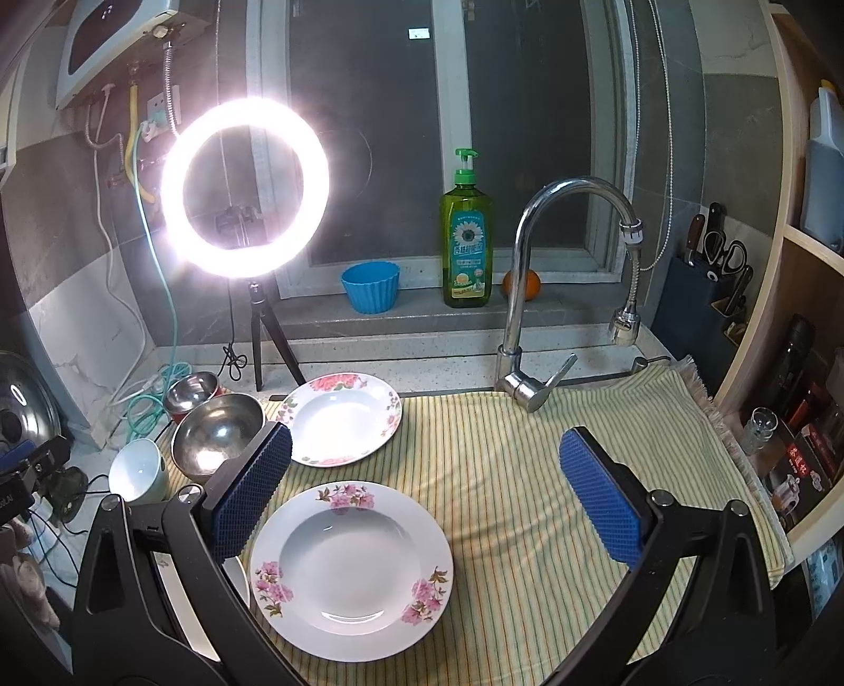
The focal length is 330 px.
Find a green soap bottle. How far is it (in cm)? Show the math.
Location: (467, 259)
Edge pixels: (440, 228), (493, 226)
Apparent size = √((493 − 440)² + (228 − 226)²) = 53 px
Actual size ≈ 9.6 cm
Distance from the camera = focal length × actual size ÷ apparent size = 330 × 9.6 ÷ 53 = 59.8 cm
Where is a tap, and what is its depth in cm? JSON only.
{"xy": [519, 273], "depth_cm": 43.4}
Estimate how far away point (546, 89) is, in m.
0.508
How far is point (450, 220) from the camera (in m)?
0.550
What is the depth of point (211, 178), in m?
0.422
